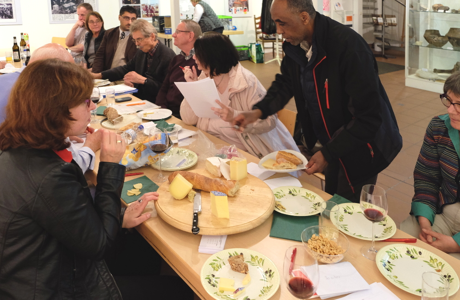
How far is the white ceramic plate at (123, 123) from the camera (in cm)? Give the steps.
Opposite edges: (102, 126), (138, 117)
Real span ≈ 27.5 cm
Apparent span = √((138 − 102)² + (126 − 117)²) = 37 px
Focal length ≈ 360 px
Distance = focal length × real span / apparent span = 360 × 27.5 / 37 = 267.6 cm
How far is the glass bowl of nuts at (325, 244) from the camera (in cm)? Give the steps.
Opposite edges: (303, 243), (349, 243)
Real span ≈ 16.3 cm
Apparent span = 349 − 303 = 46 px
Distance = focal length × real span / apparent span = 360 × 16.3 / 46 = 127.6 cm
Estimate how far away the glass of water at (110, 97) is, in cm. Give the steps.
Opposite edges: (110, 88), (112, 107)
Real span ≈ 16.4 cm
Apparent span = √((112 − 110)² + (107 − 88)²) = 19 px
Distance = focal length × real span / apparent span = 360 × 16.4 / 19 = 310.7 cm
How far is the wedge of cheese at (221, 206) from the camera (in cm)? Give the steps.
Opposite edges: (218, 191), (220, 217)
Real span ≈ 10.4 cm
Apparent span = √((220 − 218)² + (217 − 191)²) = 26 px
Distance = focal length × real span / apparent span = 360 × 10.4 / 26 = 144.0 cm
